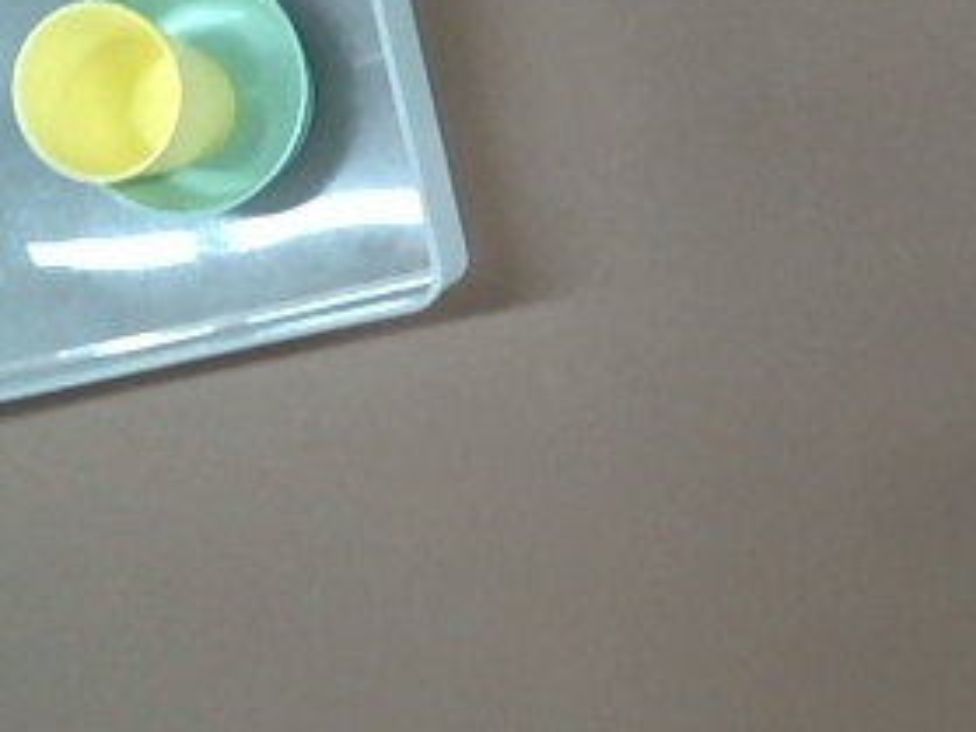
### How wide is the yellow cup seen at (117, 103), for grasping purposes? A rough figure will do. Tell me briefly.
The true width of the yellow cup seen at (117, 103) is 89 mm.

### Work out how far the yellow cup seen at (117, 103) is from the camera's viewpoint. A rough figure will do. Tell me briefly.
Along the camera's viewing axis, the yellow cup seen at (117, 103) is 638 mm out.

